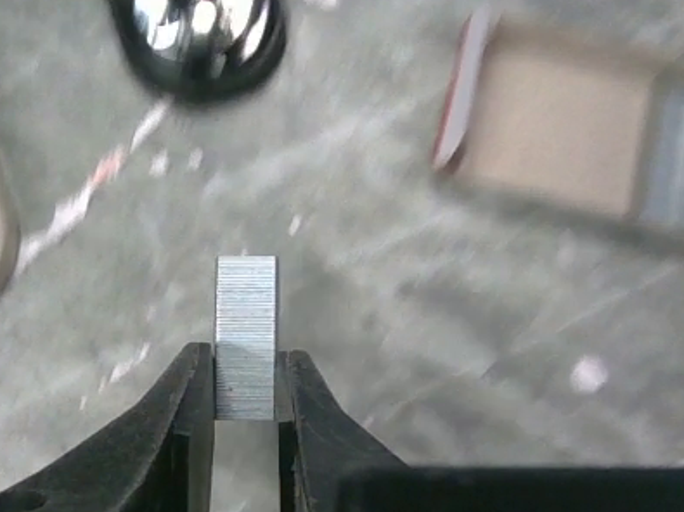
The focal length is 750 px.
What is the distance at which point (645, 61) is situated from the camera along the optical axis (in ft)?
0.625

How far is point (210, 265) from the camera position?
0.176 meters

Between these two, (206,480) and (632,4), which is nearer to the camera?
(206,480)

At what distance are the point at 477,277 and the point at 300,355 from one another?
5.4 centimetres

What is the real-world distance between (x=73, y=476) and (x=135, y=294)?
3.74 inches

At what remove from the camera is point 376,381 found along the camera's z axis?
0.174 meters

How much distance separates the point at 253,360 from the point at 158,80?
75 millimetres

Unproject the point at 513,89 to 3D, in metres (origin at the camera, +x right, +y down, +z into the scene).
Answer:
(0.041, -0.040, 0.186)

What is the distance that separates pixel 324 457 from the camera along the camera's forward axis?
8.9 centimetres

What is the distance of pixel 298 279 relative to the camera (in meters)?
0.177

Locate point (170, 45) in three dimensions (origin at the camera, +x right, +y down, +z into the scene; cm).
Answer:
(-4.1, -5.0, 17.6)

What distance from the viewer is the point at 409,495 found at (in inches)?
1.33

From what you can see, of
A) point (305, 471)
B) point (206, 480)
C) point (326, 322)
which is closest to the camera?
point (305, 471)

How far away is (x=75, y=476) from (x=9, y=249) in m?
0.105

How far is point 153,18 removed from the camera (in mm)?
176

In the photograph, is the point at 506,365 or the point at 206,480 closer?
the point at 206,480

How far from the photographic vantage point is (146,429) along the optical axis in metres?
0.098

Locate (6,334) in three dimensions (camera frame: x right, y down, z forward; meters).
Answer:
(-0.079, 0.019, 0.170)

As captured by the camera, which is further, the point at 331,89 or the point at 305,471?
the point at 331,89

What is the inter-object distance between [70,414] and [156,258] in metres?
0.041

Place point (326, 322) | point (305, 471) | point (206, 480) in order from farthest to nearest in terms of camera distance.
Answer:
point (326, 322) > point (206, 480) > point (305, 471)

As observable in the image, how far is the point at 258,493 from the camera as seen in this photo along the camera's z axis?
16.8cm
